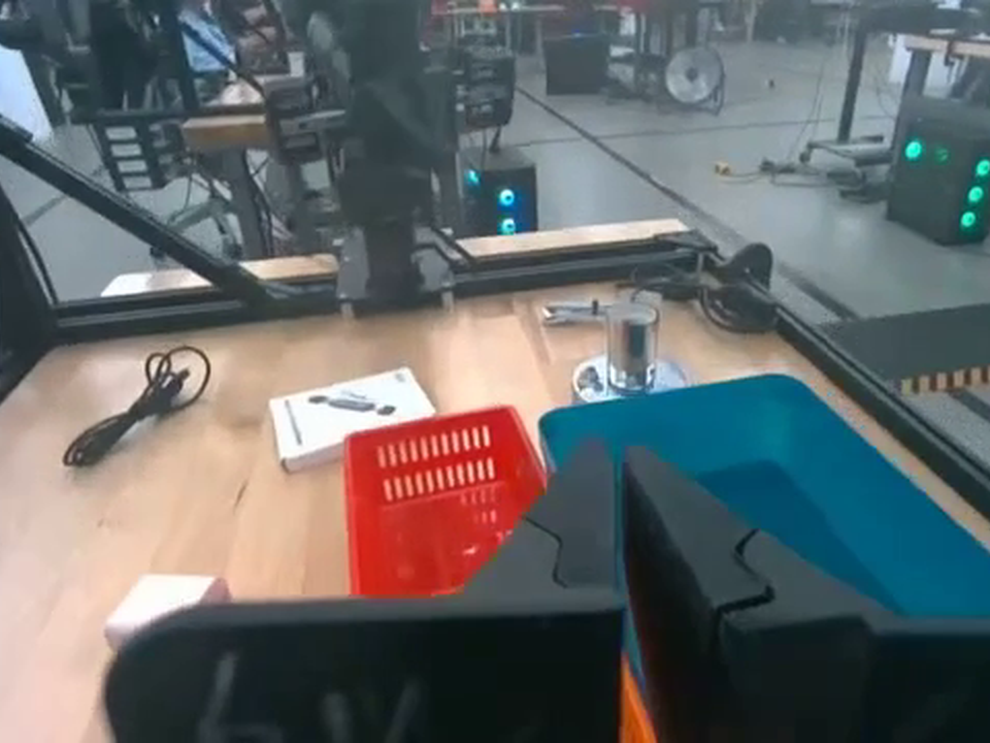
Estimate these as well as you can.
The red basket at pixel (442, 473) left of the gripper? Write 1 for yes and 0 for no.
1
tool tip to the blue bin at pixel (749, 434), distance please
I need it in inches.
Approximately 15.4 inches.
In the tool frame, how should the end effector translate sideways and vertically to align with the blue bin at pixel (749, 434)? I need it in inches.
4.9 inches right; 6.1 inches down.
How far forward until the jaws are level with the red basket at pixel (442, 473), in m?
0.306 metres forward.
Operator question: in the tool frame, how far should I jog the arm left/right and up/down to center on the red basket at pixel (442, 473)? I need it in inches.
3.6 inches left; 6.7 inches down.
